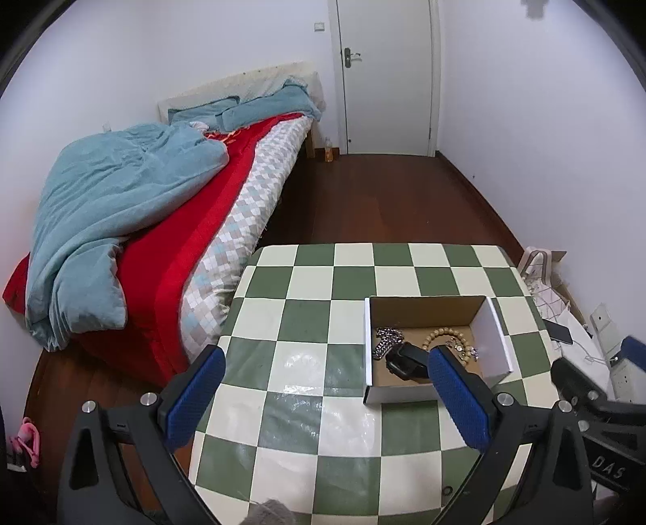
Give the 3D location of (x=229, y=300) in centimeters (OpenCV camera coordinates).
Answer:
(-18.3, 5.2, 45.0)

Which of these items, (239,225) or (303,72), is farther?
(303,72)

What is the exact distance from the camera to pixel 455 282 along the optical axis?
0.40 meters

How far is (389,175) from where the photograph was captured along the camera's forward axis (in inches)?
67.60

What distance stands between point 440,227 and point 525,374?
110.6 centimetres

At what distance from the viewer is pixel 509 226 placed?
1.07 m

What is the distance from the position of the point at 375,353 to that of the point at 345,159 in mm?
2027

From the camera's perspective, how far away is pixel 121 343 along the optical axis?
1.345ft

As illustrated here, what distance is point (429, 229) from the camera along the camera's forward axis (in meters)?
1.23

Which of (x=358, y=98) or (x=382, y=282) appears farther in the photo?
(x=358, y=98)

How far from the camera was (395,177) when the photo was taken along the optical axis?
1698 mm

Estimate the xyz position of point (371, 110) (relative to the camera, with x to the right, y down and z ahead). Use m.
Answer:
(0.400, -1.402, 1.774)

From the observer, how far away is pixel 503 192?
3.580ft

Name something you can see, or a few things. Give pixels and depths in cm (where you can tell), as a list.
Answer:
- wooden bead bracelet (442,335)
- open cardboard box (493,335): 26.0 cm
- bed (226,226): 54.1 cm
- silver chain (388,341)

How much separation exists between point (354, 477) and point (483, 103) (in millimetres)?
1810

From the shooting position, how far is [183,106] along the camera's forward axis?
1614mm

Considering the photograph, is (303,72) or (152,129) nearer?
(152,129)

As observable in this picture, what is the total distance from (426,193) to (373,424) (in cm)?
158.2
